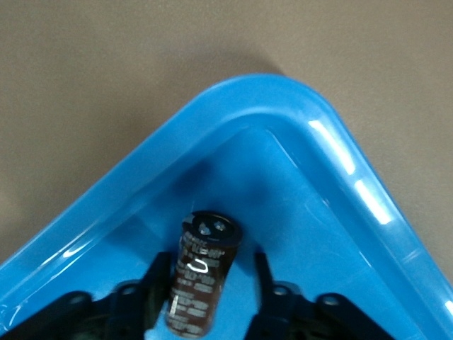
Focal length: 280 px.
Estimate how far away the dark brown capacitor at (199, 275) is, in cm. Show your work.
True size ≈ 2.4 cm
Endpoints: (176, 267), (223, 283)
Size in pixels = √((223 - 176)² + (283 - 267)²) = 50 px
Distance = focal length · true size / size in pixels = 280 · 2.4 / 50 = 13.4 cm
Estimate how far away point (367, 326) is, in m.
0.093
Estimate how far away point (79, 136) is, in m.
0.134
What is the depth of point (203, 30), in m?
0.116
